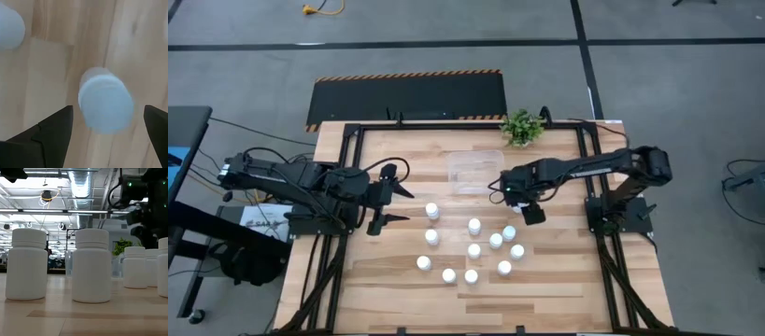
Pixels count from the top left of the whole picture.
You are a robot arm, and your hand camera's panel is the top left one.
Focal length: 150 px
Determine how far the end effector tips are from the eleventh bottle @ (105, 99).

16 millimetres

